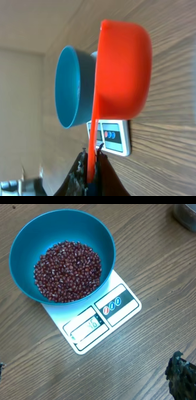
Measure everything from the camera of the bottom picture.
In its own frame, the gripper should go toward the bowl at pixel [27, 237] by 102 mm left and 39 mm up.
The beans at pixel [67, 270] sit 240 mm from the gripper's fingertips.
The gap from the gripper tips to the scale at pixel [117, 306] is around 248 mm.
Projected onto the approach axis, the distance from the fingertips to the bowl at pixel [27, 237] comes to 253 mm.
